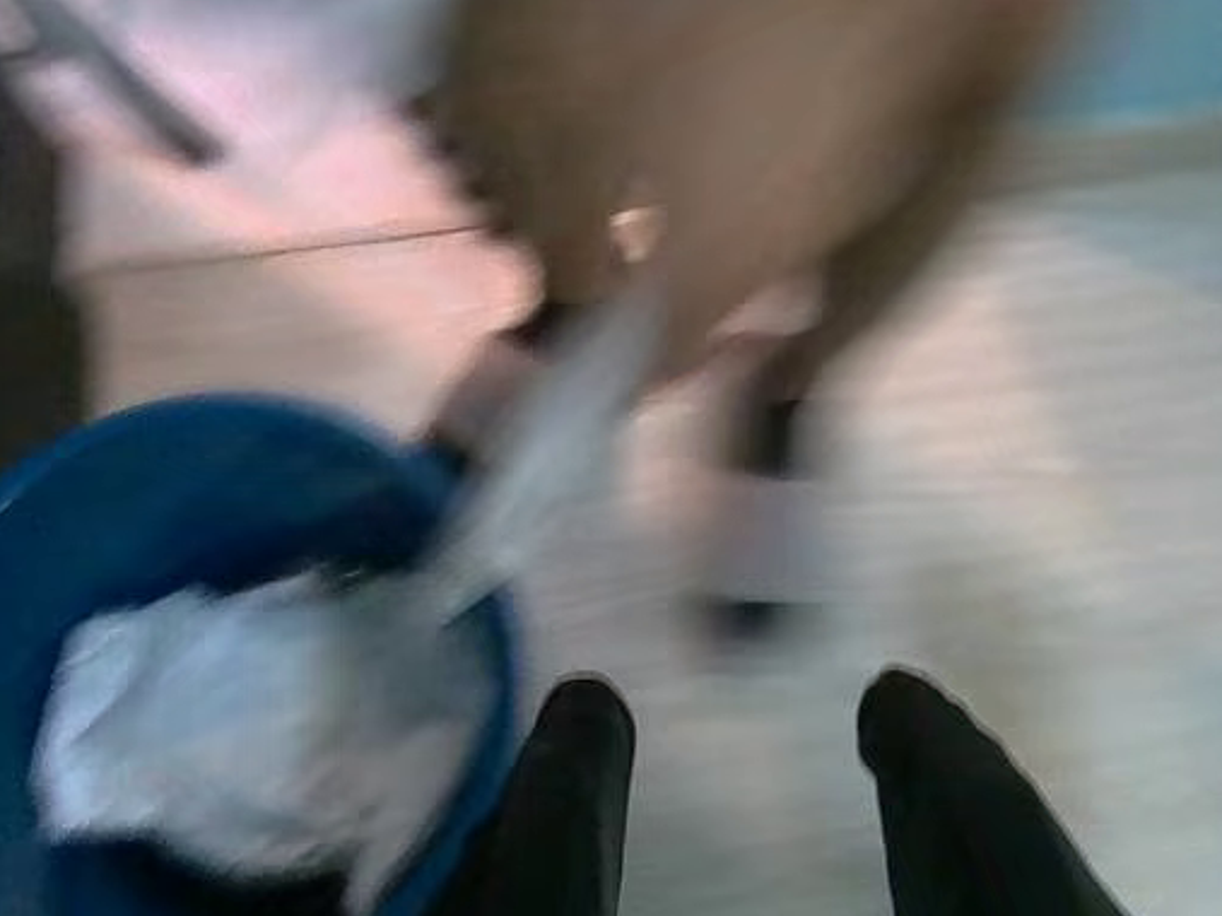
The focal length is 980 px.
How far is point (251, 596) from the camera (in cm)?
54.3
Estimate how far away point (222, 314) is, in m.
0.750
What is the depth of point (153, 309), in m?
0.750
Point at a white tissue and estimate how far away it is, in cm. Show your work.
Pixel: (273, 731)
Edge pixels: (222, 875), (302, 577)
Size in pixels = sqrt((302 - 222)^2 + (875 - 577)^2) = 309 px
Actual size: about 16.3 cm
Depth = focal length * actual size / size in pixels = 980 * 16.3 / 309 = 51.7 cm
